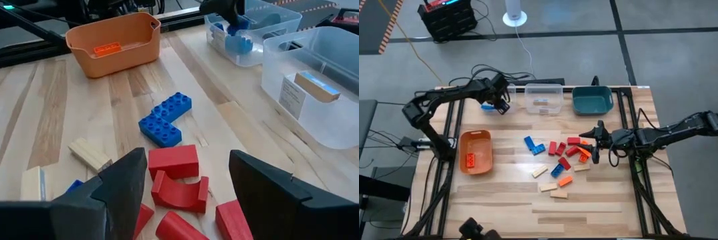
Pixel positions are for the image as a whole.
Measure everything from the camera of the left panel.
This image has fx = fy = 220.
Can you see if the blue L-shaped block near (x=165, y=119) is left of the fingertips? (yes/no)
yes

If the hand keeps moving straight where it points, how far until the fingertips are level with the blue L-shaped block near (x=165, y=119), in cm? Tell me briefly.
Estimated 22.9 centimetres.

